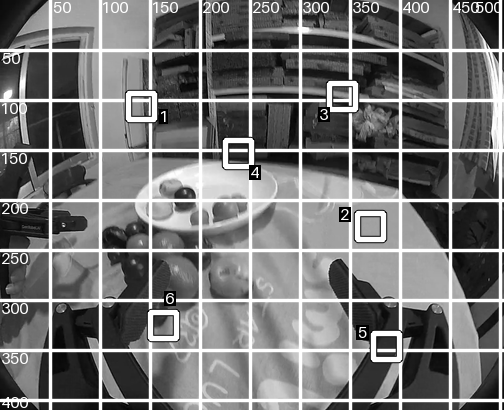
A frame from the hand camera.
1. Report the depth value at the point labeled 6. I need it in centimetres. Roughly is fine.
15 cm.
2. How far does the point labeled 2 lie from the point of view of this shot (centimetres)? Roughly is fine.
28 cm.
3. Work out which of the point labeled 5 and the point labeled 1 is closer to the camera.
The point labeled 5.
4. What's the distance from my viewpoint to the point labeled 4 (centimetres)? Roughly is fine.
152 cm.
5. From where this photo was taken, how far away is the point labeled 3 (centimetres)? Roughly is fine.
105 cm.
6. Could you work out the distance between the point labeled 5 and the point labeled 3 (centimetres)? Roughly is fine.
142 cm.
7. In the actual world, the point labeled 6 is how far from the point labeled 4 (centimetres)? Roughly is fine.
148 cm.
